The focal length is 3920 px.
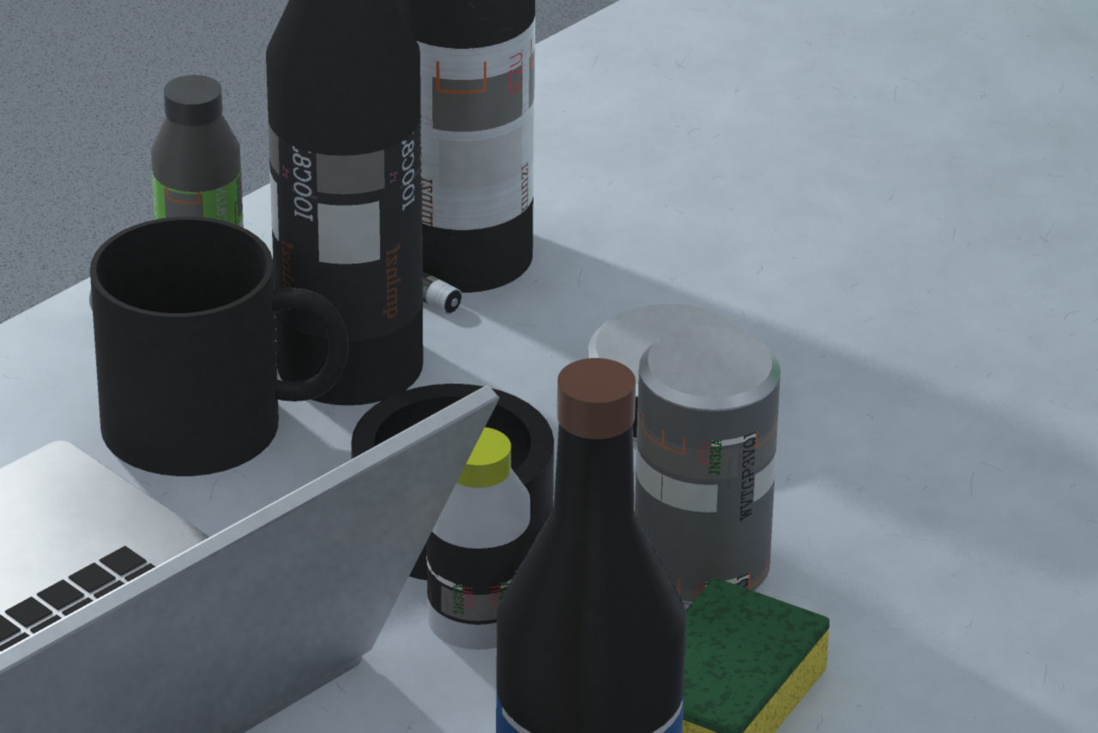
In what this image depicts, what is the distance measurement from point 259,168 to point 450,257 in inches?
54.71

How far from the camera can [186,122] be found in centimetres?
202.6

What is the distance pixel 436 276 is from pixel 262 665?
0.401 meters

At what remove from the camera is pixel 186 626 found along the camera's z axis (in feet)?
5.339

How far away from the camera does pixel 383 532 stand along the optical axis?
1.710 metres

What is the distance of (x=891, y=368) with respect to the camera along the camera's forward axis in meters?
2.039

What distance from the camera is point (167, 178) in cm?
204.0

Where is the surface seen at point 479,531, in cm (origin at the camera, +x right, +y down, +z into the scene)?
(-3.2, 7.6, 180.6)

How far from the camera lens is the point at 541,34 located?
3.648 metres

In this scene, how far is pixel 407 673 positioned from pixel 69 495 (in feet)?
0.680

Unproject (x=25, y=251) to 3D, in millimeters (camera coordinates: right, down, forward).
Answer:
(-446, -98, 3338)

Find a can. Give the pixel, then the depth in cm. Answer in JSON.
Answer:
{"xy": [708, 456], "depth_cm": 181.9}

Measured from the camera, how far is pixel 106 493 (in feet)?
6.309

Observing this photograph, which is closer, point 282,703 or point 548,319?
point 282,703

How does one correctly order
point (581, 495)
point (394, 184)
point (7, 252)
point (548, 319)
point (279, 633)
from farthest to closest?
point (7, 252) > point (548, 319) > point (394, 184) > point (279, 633) > point (581, 495)

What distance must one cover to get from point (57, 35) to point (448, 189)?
164.6cm

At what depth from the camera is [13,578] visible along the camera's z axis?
1867 millimetres

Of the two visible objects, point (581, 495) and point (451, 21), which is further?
point (451, 21)
